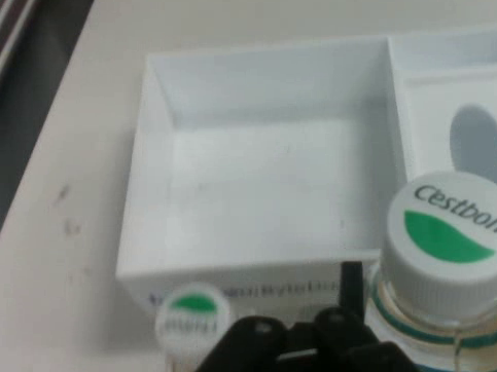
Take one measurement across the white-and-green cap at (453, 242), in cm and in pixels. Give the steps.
Physical span ≈ 4.0 cm
Opposite edges: (441, 322), (464, 173)
Apparent span = √((464 - 441)² + (322 - 173)²) = 151 px
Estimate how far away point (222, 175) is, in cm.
52.7
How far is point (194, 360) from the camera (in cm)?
25.4
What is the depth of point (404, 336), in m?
0.16
